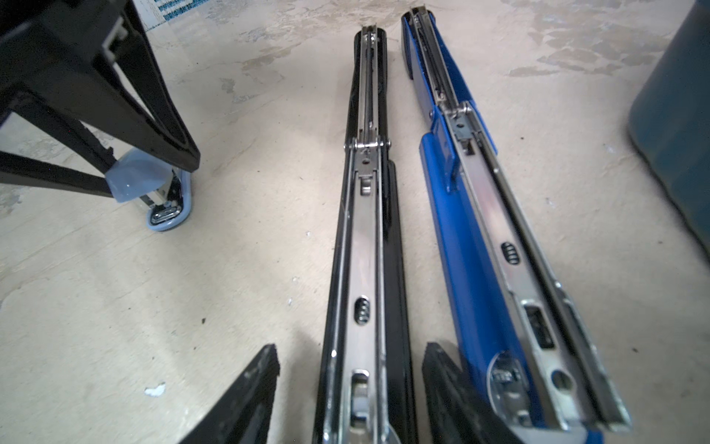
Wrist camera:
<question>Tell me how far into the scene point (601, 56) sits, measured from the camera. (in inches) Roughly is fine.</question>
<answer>Approximately 7 inches.</answer>
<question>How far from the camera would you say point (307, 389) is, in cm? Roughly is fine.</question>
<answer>10 centimetres.</answer>
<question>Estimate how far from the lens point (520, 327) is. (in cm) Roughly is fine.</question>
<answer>8 centimetres or so.</answer>
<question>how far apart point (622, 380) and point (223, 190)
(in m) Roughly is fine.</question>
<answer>Around 0.22 metres.</answer>
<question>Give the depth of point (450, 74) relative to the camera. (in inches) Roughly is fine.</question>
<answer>Somewhere near 6 inches.</answer>
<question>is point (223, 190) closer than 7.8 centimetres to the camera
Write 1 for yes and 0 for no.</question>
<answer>0</answer>
